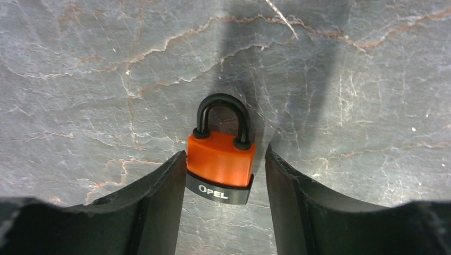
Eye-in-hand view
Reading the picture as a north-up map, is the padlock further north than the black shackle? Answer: no
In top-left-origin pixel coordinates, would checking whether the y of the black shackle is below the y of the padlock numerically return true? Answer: yes
